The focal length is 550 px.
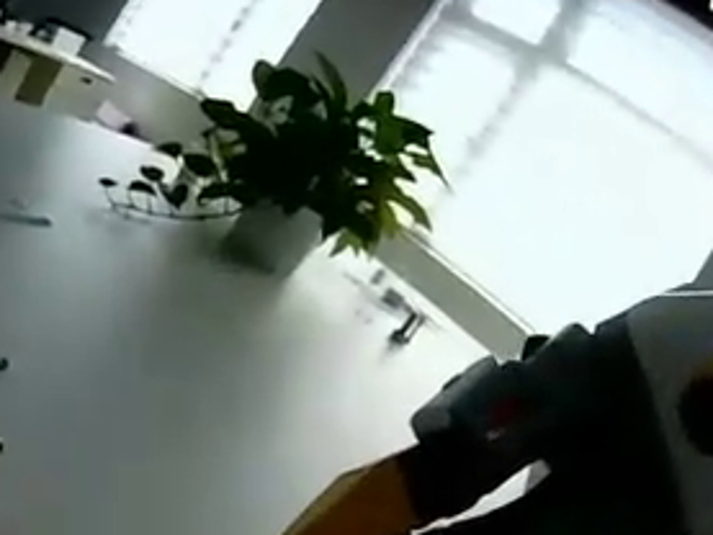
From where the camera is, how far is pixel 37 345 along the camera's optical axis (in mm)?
320

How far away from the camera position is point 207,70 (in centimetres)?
336.4

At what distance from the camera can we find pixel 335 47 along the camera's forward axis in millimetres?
2885

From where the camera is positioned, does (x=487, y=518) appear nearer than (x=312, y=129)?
Yes

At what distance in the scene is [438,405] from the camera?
0.150 meters

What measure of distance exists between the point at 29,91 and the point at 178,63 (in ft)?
3.422

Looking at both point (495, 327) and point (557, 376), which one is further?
point (495, 327)

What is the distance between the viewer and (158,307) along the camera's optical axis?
503 millimetres

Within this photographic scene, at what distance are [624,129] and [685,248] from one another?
60.8 centimetres

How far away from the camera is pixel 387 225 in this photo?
3.107ft

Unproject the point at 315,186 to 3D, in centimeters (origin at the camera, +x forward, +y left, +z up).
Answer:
(79.9, 5.7, 12.0)

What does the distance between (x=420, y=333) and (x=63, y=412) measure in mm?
1067

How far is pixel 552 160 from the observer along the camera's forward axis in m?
2.482

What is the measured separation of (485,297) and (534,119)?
911 mm

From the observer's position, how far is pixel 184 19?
3.514 metres

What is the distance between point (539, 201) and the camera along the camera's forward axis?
2487 mm

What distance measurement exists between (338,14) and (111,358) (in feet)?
9.716

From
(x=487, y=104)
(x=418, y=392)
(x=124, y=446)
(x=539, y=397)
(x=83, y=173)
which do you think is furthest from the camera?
(x=487, y=104)

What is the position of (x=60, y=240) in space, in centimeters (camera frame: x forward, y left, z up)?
(49.5, 29.5, 3.6)

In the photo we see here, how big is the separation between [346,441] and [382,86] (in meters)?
2.553

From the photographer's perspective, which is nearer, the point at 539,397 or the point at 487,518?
the point at 487,518

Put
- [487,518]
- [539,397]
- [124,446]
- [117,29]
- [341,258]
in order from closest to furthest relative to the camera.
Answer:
[487,518] < [539,397] < [124,446] < [341,258] < [117,29]

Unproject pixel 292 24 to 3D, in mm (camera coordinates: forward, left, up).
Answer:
(3168, 327, 1529)
